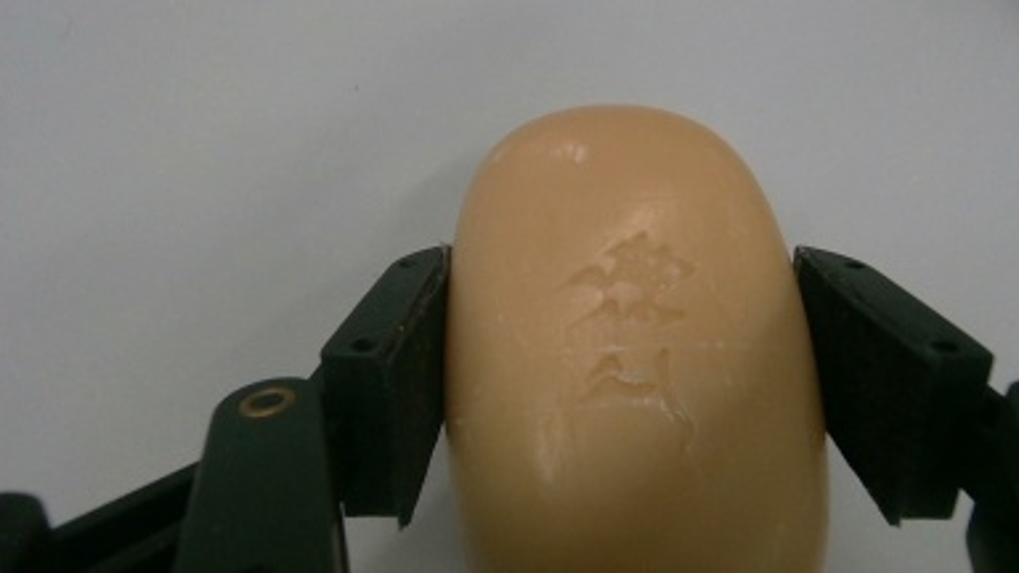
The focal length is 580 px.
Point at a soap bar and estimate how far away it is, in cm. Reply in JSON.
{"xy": [635, 423], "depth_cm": 7.4}
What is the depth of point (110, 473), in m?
0.112
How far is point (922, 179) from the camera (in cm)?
14.5
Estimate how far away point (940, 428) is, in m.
0.068
